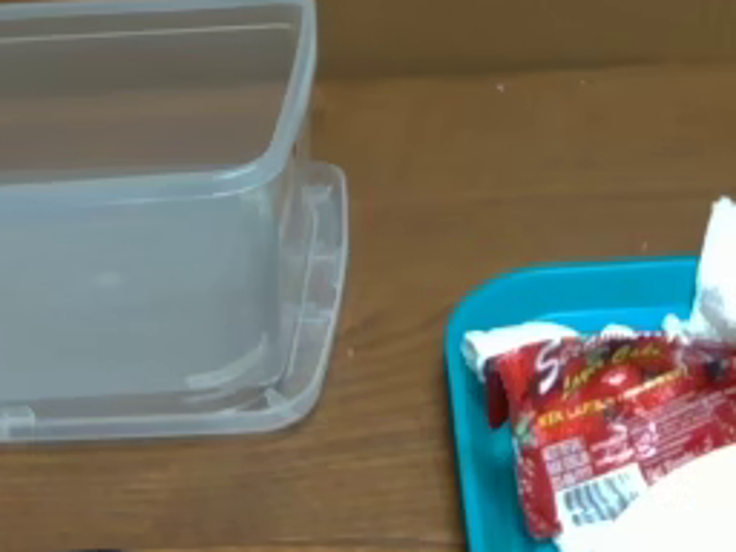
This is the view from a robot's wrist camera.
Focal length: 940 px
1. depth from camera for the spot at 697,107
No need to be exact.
54 centimetres
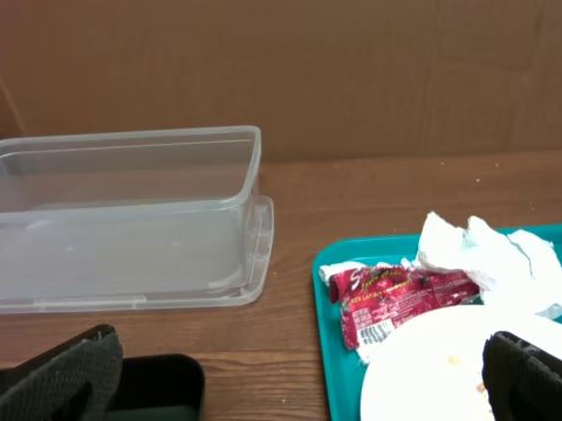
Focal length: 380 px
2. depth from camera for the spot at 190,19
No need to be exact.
53 centimetres
